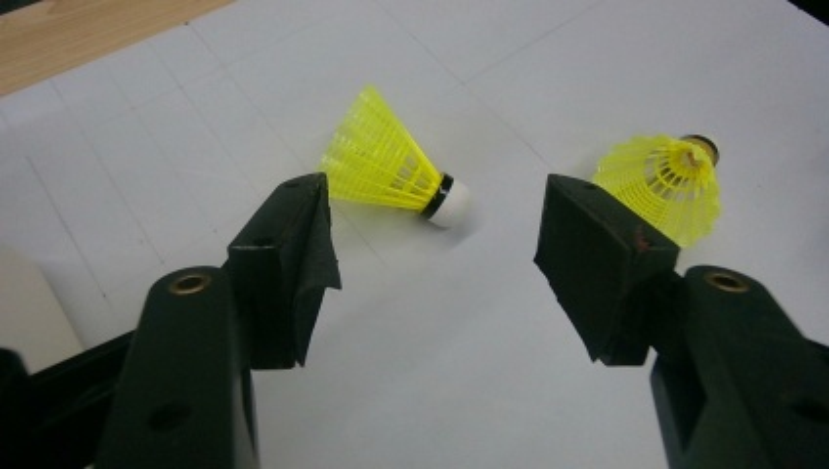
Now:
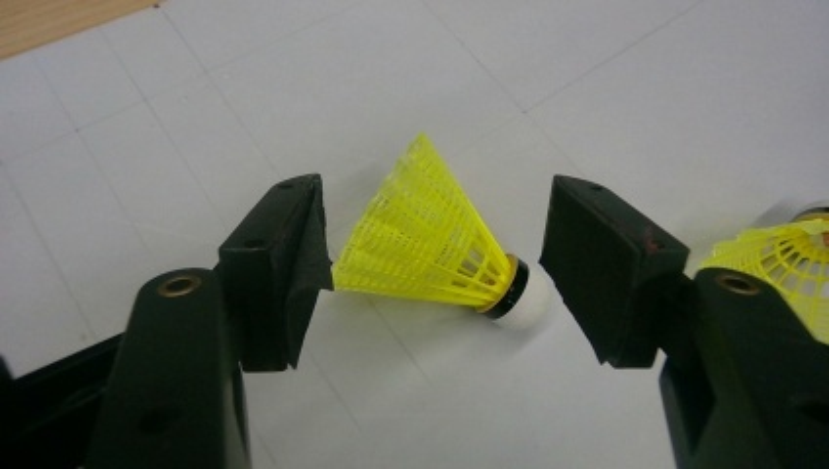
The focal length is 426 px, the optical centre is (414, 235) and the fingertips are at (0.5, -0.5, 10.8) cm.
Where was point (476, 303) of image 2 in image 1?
[411, 207]
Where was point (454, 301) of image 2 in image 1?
[395, 206]
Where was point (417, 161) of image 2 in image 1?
[368, 101]
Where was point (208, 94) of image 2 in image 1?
[224, 81]
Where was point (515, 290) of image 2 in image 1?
[441, 192]
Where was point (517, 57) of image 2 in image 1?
[457, 45]
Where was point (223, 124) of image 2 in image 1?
[236, 100]
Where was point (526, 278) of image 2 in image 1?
[451, 185]
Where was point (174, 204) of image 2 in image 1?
[203, 154]
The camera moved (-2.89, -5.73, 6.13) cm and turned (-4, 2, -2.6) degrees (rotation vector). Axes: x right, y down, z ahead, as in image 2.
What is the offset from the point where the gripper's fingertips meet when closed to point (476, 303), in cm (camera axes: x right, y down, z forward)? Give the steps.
Match in image 1: (411, 207)
Lens distortion: small
Corrected for the turn = (411, 207) rotated by (4, -2, 2.6) degrees = (398, 176)
Parallax in y = 176 - 303 = -127 px
Pixels from centre = 176 - 235 = -59 px
Depth = (focal length * move down - pixels from centre * move ahead) / parallax = (426 * (-5.73) - (-59) * 6.13) / (-127) = (-2440.98 - (-361.67)) / (-127) = -2079.31 / (-127) = 16.4 cm
Right of the camera = (x - centre x) * depth / focal length = (476 - 414) * 16.4 / 426 = 2.4 cm
Down from the camera = (y - centre y) * depth / focal length = (303 - 235) * 16.4 / 426 = 2.6 cm
Offset = (right, down, depth) - fingertips = (2.4, 2.6, 16.4) - (0.5, -0.5, 10.8) = (1.9, 3.1, 5.6) cm
If I closed now, would that point be between the fingertips? no
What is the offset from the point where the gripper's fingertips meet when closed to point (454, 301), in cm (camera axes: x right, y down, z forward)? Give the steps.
Match in image 1: (395, 206)
Lens distortion: small
Corrected for the turn = (395, 206) rotated by (4, -2, 2.6) degrees = (382, 175)
Parallax in y = 175 - 301 = -126 px
Pixels from centre = 175 - 235 = -60 px
Depth = (focal length * move down - pixels from centre * move ahead) / parallax = (426 * (-5.73) - (-60) * 6.13) / (-126) = (-2440.98 - (-367.8)) / (-126) = -2073.18 / (-126) = 16.5 cm
Right of the camera = (x - centre x) * depth / focal length = (454 - 414) * 16.5 / 426 = 1.5 cm
Down from the camera = (y - centre y) * depth / focal length = (301 - 235) * 16.5 / 426 = 2.6 cm
Offset = (right, down, depth) - fingertips = (1.5, 2.6, 16.5) - (0.5, -0.5, 10.8) = (1.0, 3.1, 5.7) cm
If I closed now, would that point be between the fingertips? no
